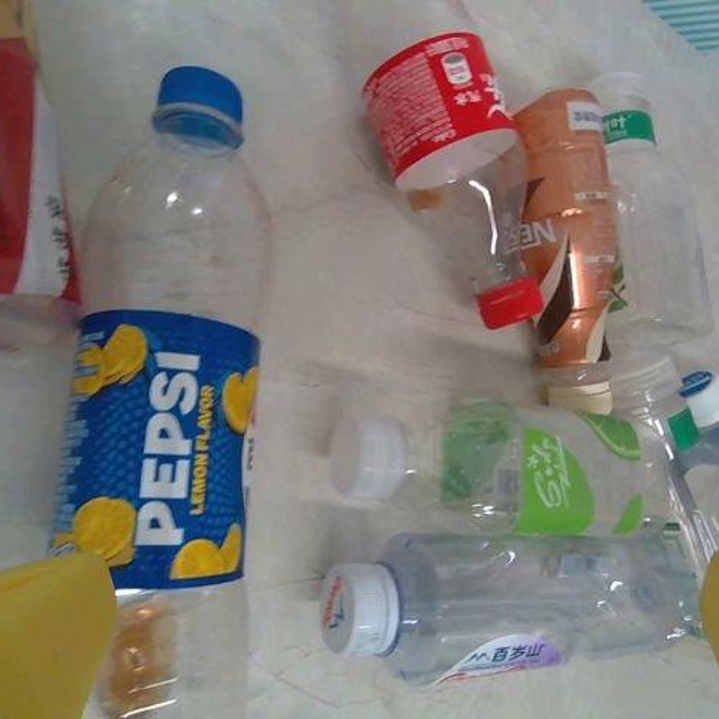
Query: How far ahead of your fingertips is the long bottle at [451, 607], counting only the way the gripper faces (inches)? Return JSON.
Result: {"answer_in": 3.3}
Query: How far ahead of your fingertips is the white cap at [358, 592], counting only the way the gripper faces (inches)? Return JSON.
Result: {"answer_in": 3.2}
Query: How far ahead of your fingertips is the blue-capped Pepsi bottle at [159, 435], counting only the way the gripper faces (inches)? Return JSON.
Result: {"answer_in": 2.7}
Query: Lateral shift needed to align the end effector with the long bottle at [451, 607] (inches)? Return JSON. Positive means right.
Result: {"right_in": 0.7}
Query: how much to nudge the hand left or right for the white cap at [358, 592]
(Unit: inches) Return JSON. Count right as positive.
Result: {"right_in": -0.6}
